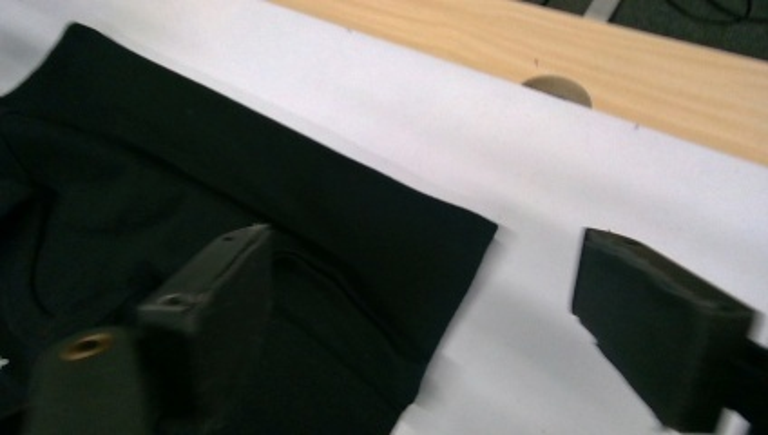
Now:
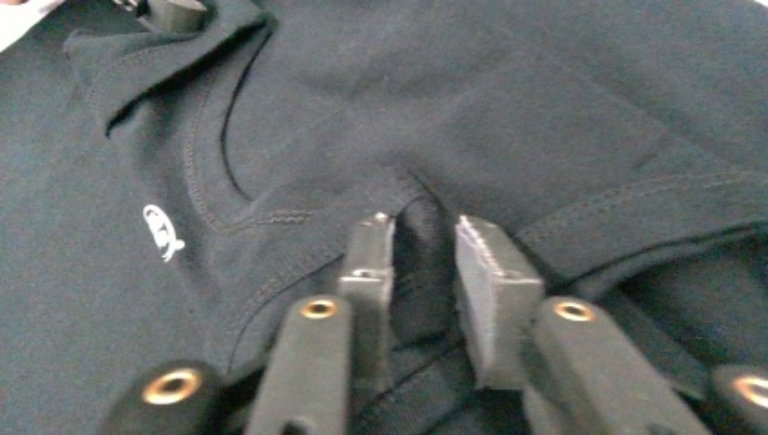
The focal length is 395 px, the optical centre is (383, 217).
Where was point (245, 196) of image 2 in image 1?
[51, 315]
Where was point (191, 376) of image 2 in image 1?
on the gripper
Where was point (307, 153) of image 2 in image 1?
[91, 276]
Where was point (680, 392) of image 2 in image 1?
on the gripper
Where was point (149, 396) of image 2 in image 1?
on the gripper
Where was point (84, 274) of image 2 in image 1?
out of view
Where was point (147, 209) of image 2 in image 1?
out of view
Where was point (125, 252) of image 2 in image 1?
out of view
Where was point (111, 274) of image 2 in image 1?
out of view
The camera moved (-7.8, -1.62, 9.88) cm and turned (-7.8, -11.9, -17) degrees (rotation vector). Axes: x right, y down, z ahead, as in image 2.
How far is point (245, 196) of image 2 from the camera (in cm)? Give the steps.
Match in image 1: (51, 315)
Lens distortion: small
With the camera's turn undone = (51, 315) rotated by (7.8, 11.9, 17) degrees = (168, 176)
Parallax in x = 168 − 245 = -77 px
Pixels from centre = 168 − 383 = -215 px
Depth = (focal length × move right − pixels from centre × move ahead) ÷ parallax = (395 × (-7.8) − (-215) × 9.88) ÷ (-77) = (-3081 − (-2124.2)) ÷ (-77) = -956.8 ÷ (-77) = 12.4 cm
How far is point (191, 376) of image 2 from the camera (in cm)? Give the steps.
Match in image 1: it moves with the camera, so can't triangulate
Depth by eye ≈ 5.6 cm
